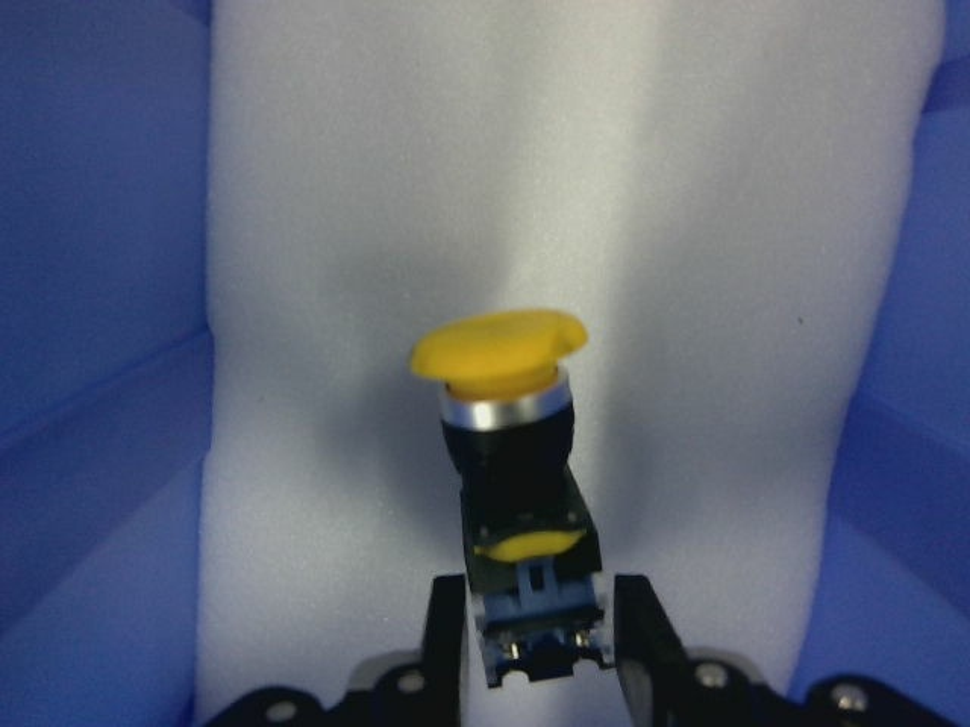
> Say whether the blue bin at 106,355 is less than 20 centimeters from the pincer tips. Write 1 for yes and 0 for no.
1
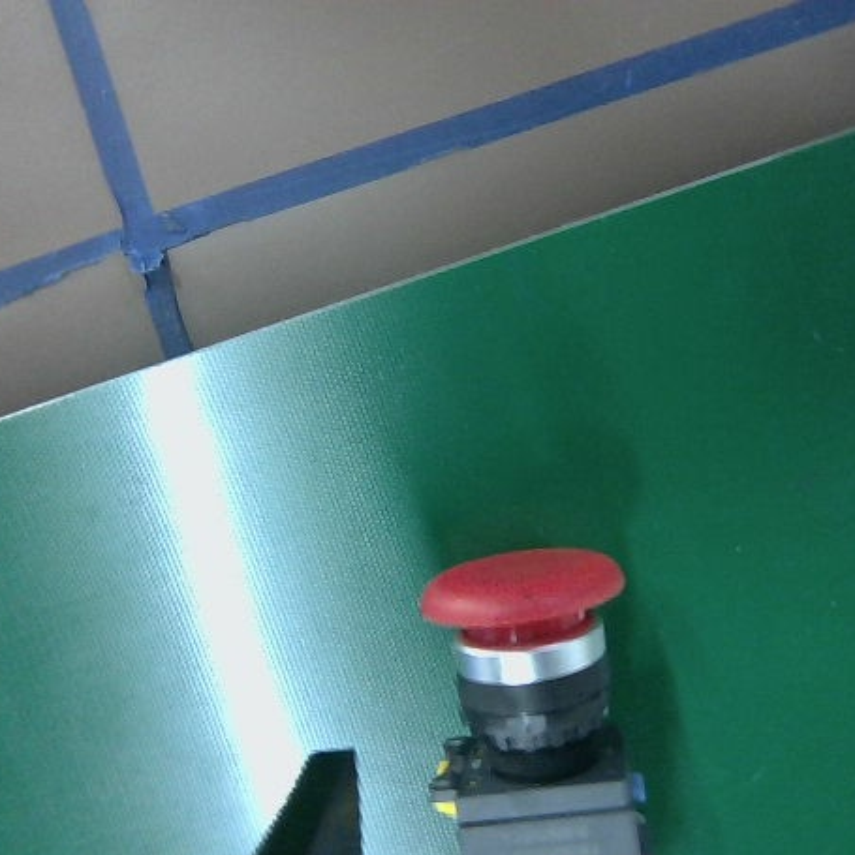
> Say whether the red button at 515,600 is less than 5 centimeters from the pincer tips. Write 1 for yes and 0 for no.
1
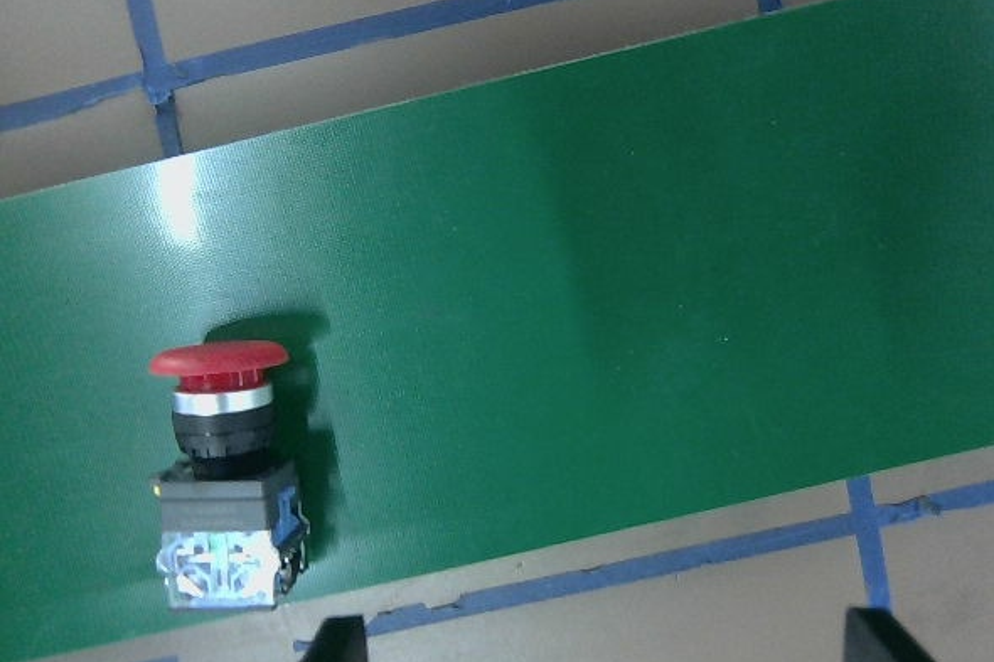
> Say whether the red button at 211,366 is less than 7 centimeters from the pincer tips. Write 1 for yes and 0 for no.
0
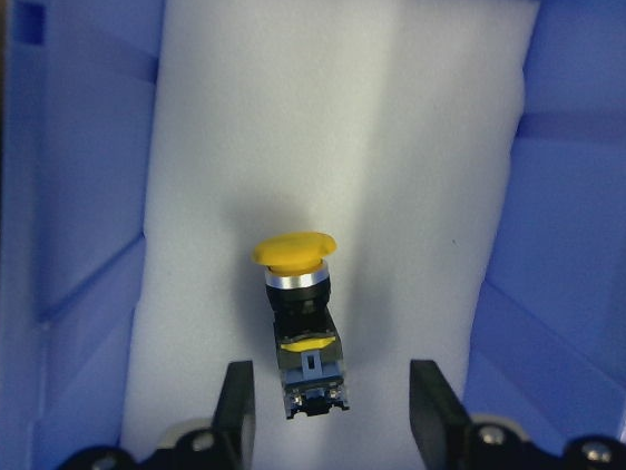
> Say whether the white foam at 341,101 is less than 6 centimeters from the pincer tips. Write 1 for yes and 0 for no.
0
